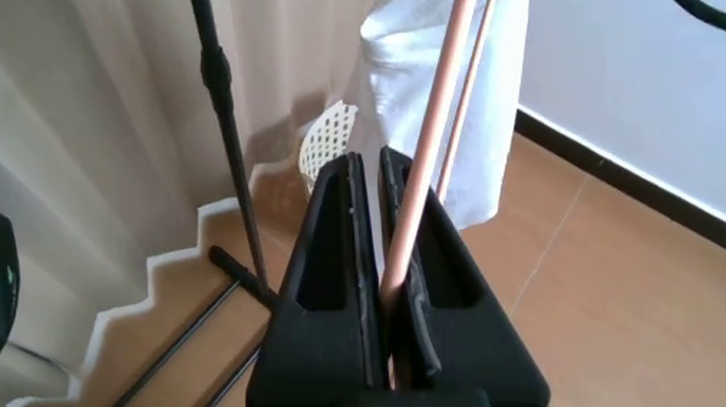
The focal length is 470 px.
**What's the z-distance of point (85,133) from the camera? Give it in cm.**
Depth: 81.3 cm.

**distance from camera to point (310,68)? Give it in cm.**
Estimated at 132.1 cm.

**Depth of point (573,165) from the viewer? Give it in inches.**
64.1 in or so.

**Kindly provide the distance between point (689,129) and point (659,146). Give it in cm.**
Around 9.9 cm, point to point.

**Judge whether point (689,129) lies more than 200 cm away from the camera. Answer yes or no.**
No

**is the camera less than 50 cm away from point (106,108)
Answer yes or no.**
No

